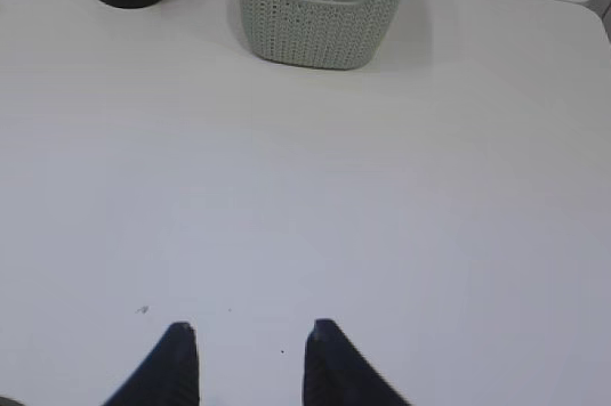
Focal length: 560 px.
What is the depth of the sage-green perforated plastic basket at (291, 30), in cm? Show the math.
Real span ≈ 13.3 cm
Edges: (242, 18), (391, 18)
Apparent span = 391 - 242 = 149 px
Distance from the camera = focal length · real span / apparent span = 560 · 13.3 / 149 = 50.0 cm
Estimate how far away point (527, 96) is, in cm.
53.5
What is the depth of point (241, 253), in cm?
40.2
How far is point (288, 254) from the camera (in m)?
0.40
